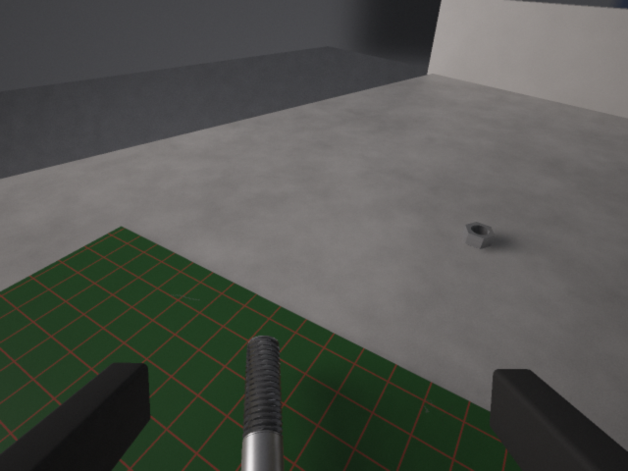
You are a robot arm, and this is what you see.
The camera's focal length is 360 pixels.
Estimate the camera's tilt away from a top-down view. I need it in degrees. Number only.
53

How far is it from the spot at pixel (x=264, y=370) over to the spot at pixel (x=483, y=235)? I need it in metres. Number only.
0.204

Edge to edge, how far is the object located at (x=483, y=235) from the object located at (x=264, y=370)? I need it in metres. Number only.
0.171

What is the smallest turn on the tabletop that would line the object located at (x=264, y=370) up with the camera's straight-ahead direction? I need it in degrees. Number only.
7

